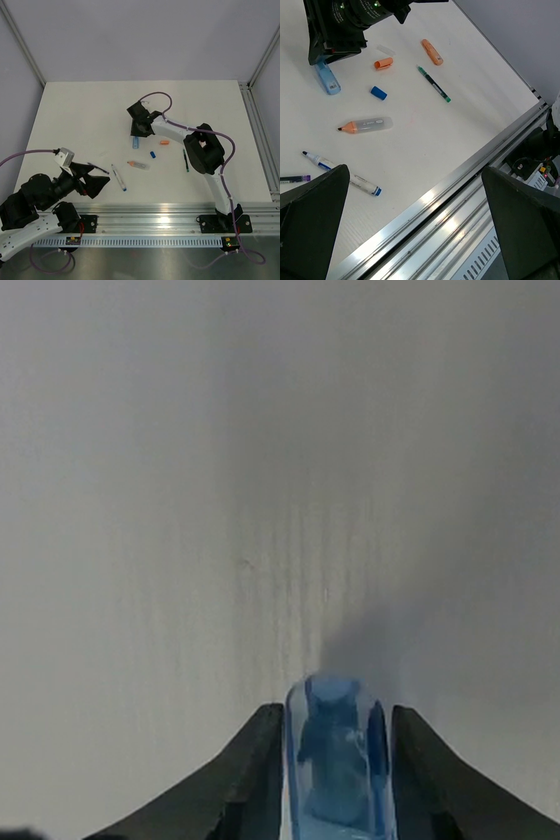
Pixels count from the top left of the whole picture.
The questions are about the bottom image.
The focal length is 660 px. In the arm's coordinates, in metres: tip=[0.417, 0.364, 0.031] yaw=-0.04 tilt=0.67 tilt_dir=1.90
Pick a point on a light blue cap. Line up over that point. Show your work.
Light blue cap: at (342, 812)
Where the gripper would land: (337, 720)
Offset right in the picture: about 0.003 m
Offset up in the picture: about -0.019 m
Picture right, in the arm's axes = (cos(yaw), sin(yaw)) = (cos(-0.04), sin(-0.04)) = (0.999, -0.040)
Picture up, in the arm's axes = (-sin(yaw), cos(yaw)) = (0.040, 0.999)
Move = offset right * picture right + offset up * picture up = 0.003 * (0.999, -0.040) + (-0.019) * (0.040, 0.999) = (0.002, -0.019) m
Goal = tip + move = (0.417, 0.364) + (0.002, -0.019) = (0.419, 0.345) m
Distance to move = sqrt(0.002^2 + (-0.019)^2) = 0.019 m
Lined up already (within 0.02 m)? 0.019 < 0.02, so yes
